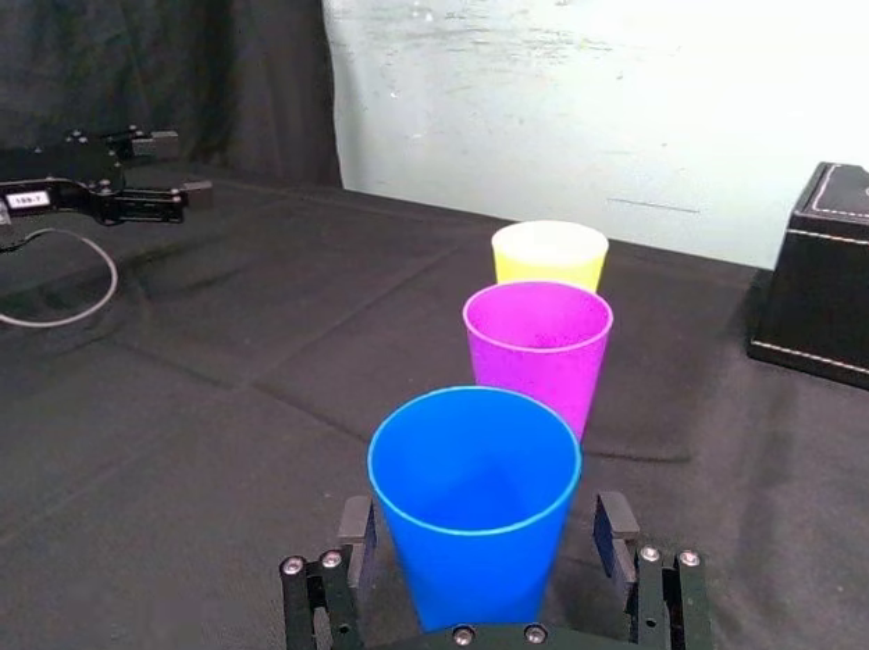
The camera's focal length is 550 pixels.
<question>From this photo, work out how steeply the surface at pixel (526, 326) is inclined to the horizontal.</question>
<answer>about 86°</answer>
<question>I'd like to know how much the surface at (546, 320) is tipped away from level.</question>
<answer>about 85°</answer>
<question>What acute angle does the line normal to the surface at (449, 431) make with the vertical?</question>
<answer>about 83°</answer>
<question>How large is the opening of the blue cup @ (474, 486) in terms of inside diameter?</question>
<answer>about 0.060m</answer>
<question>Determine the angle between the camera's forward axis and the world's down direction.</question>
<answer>about 60°</answer>
